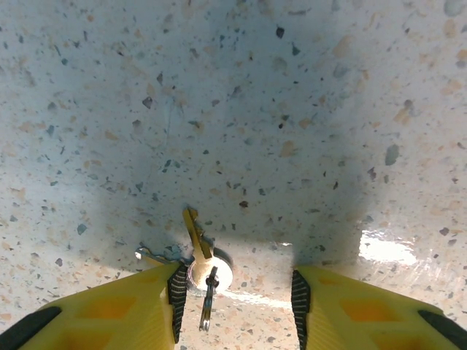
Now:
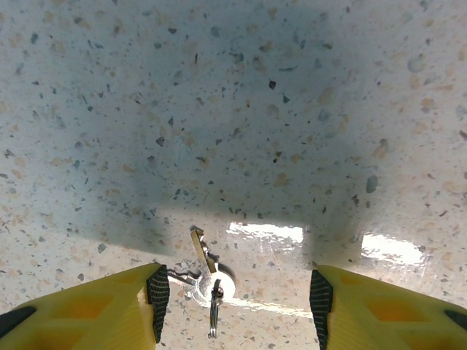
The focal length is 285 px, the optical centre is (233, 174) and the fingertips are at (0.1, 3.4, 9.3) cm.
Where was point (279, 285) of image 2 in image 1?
[281, 272]
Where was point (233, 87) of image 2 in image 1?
[233, 35]
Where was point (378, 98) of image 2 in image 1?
[405, 50]
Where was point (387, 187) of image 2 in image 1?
[409, 159]
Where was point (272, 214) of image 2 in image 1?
[276, 190]
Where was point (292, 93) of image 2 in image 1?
[304, 43]
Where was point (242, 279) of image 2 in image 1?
[240, 264]
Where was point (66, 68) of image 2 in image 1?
[34, 11]
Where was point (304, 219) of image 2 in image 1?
[312, 195]
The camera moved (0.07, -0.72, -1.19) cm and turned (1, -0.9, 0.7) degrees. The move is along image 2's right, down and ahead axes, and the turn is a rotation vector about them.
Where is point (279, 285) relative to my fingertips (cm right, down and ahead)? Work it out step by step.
In image 1: (281, 272)
Lens distortion: small
With the camera's turn undone = (281, 272) rotated by (-1, 0.9, -0.7) degrees = (287, 277)
Shift in x = 287 - 279 = 8 px, too small to triangulate
Depth ≈ 10.2 cm
Right of the camera = (x - centre x) × depth / focal length = (279 - 233) × 10.2 / 285 = 1.6 cm
Down from the camera = (y - centre y) × depth / focal length = (285 - 174) × 10.2 / 285 = 4.0 cm
Offset = (right, down, depth) - fingertips = (1.6, 4.0, 10.2) - (0.1, 3.4, 9.3) = (1.5, 0.6, 0.9) cm
If I closed now, would that point be between the fingertips? maybe
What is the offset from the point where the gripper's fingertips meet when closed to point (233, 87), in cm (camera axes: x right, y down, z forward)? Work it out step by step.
In image 1: (233, 35)
Lens distortion: small
With the camera's turn undone = (233, 35) rotated by (-1, 0.9, -0.7) degrees = (236, 41)
Shift in y = 41 - 87 = -46 px
Pixels from centre = 41 - 174 = -133 px
Depth = (focal length × move down - pixels from centre × move ahead) / shift = (285 × (-0.72) - (-133) × (-1.19)) / (-46) = (-205.2 - 158.27) / (-46) = -363.47 / (-46) = 7.9 cm
Right of the camera = (x - centre x) × depth / focal length = (233 - 233) × 7.9 / 285 = 0.0 cm
Down from the camera = (y - centre y) × depth / focal length = (87 - 174) × 7.9 / 285 = -2.4 cm
Offset = (right, down, depth) - fingertips = (0.0, -2.4, 7.9) - (0.1, 3.4, 9.3) = (-0.1, -5.8, -1.4) cm
If I closed now, would that point be between the fingertips? no
